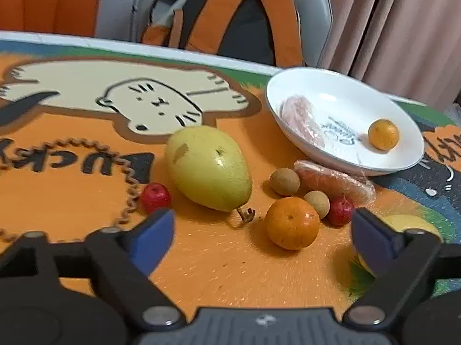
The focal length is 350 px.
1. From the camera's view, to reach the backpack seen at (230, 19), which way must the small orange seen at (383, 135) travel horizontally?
Left.
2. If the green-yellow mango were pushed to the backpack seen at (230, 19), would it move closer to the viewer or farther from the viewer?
Farther.
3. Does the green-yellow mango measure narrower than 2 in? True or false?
False.
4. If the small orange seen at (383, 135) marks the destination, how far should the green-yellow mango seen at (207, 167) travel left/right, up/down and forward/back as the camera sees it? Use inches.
7.3 in right, 0.8 in up, 5.7 in forward.
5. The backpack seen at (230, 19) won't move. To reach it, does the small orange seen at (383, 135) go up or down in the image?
Up.
